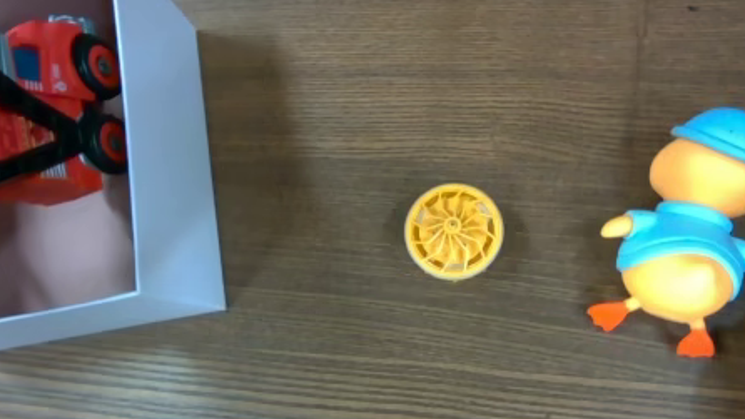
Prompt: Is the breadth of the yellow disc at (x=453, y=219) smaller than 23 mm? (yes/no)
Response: no

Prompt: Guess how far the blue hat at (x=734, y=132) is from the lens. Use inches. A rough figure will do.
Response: 10

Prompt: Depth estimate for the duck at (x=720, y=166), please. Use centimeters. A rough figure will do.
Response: 25

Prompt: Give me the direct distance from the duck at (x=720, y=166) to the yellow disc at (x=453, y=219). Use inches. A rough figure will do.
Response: 5

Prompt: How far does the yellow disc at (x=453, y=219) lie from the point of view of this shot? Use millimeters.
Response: 286

